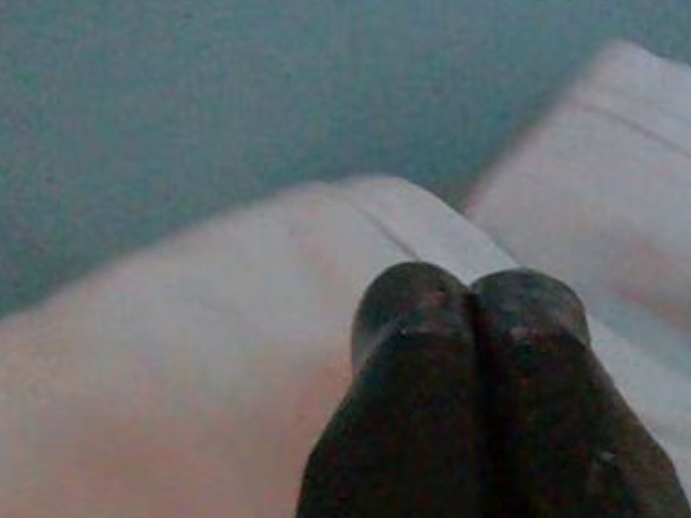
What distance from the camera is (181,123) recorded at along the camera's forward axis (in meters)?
0.22

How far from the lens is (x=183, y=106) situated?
0.22 meters

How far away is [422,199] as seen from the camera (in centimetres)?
17.7

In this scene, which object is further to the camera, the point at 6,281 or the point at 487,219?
the point at 6,281

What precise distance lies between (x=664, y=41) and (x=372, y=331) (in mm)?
194

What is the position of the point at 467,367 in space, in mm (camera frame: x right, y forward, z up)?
(12, 70, -11)

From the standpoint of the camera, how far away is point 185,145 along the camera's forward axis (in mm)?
224

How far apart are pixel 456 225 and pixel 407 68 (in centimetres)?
7.3

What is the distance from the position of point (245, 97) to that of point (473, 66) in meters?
0.07

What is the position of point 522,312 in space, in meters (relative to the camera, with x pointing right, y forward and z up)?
(0.020, 0.080, -0.006)

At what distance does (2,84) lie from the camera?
20.7 centimetres

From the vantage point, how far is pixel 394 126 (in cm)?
23.2

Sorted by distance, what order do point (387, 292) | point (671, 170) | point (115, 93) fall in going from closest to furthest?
point (387, 292) < point (671, 170) < point (115, 93)

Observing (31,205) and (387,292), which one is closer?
(387,292)

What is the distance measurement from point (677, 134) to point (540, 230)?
1.61 inches

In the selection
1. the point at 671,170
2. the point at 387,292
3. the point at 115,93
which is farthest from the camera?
the point at 115,93

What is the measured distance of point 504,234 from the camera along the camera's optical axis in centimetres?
16.7

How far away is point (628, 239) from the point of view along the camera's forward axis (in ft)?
0.49

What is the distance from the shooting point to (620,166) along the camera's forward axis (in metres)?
0.16

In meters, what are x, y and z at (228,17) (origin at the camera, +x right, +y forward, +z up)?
(-0.032, 0.206, 0.067)
